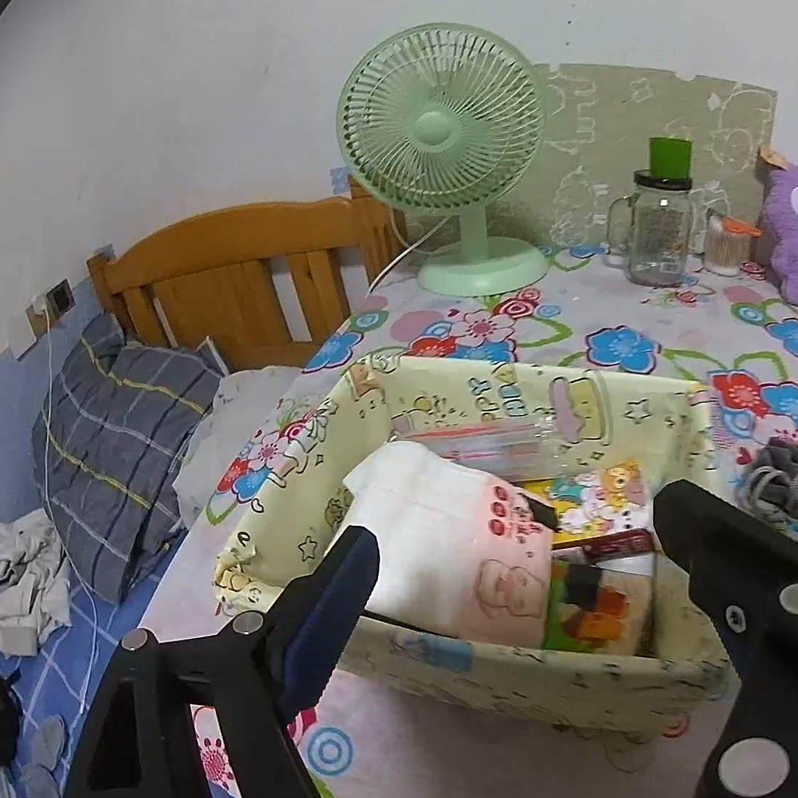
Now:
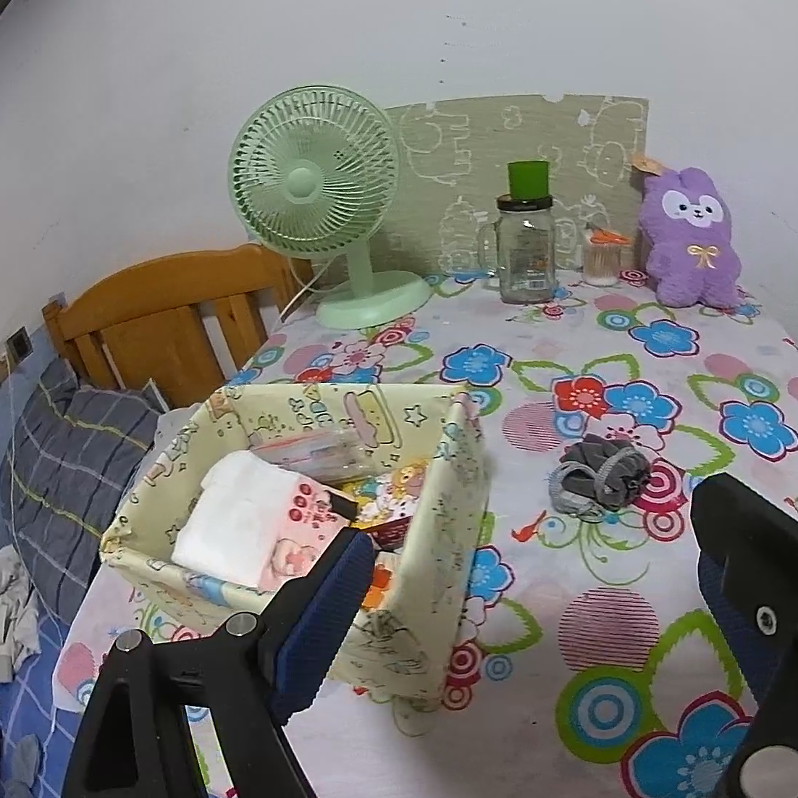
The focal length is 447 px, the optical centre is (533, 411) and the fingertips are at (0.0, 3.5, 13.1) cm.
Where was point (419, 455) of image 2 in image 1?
[630, 455]
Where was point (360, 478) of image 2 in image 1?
[553, 478]
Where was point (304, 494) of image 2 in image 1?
[501, 499]
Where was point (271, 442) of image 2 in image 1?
[432, 428]
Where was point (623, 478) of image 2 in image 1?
out of view
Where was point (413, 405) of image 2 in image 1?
[640, 400]
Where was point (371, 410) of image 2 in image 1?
[584, 400]
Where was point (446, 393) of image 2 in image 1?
[681, 389]
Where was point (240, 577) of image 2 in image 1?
[432, 613]
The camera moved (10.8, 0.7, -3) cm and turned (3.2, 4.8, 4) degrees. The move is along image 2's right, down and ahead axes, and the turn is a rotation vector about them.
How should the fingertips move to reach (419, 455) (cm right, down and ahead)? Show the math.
Same point in image 1: (630, 455)
Lens distortion: small
With the camera's turn undone = (630, 455) rotated by (-3.2, -4.8, -4) degrees = (596, 474)
Disparity in x = 596 - 419 = 177 px
Pixels from centre = 596 - 533 = 63 px
Depth = (focal length * move right - pixels from centre * move ahead) / disparity = (447 * 10.8 - 63 * (-3)) / 177 = (4827.6 - (-189)) / 177 = 5016.6 / 177 = 28.3 cm
Right of the camera ≈ -7.4 cm
Down from the camera ≈ 2.9 cm
Offset = (right, down, depth) - fingertips = (-7.4, 2.9, 28.3) - (0.0, 3.5, 13.1) = (-7.4, -0.6, 15.2) cm
Between the fingers? no
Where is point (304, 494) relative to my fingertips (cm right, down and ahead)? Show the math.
Same point in image 1: (501, 499)
Lens distortion: too large to triangulate
Depth by eye ≈ 24.2 cm
Right of the camera ≈ -13.9 cm
Down from the camera ≈ 5.0 cm
Offset = (right, down, depth) - fingertips = (-13.9, 5.0, 24.2) - (0.0, 3.5, 13.1) = (-13.9, 1.5, 11.1) cm
Between the fingers? no
